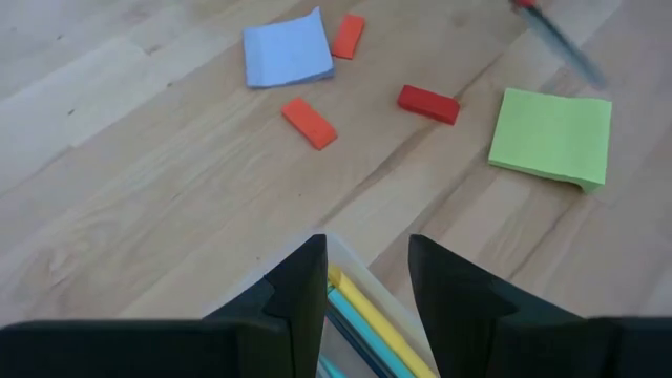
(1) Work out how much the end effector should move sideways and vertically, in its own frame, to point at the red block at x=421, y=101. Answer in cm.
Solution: The gripper should go 5.7 centimetres right and 3.1 centimetres up.
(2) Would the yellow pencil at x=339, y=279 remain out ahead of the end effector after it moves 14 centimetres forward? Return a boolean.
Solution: false
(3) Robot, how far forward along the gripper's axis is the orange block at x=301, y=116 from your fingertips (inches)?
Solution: Around 7.2 inches to go.
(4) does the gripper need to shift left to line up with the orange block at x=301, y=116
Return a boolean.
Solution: true
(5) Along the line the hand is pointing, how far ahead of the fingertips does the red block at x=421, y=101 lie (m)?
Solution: I'd say 0.190 metres.
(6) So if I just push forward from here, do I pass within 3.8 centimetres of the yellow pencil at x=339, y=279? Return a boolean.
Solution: false
